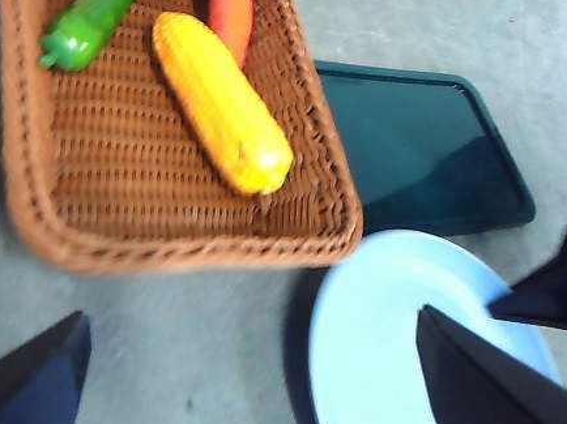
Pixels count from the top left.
(1) Which way should the brown wicker basket at (116, 191) slide to get closer to the centre of the photo, left or right?
Solution: right
(2) From the camera's view, to catch the green pepper at (81, 30) before it topples sideways into the corn, put the support on its right or left side?
Solution: right
(3) Packing a shelf left to right in the order shown in the photo, does the green pepper at (81, 30) go in before or after the corn?
Solution: before
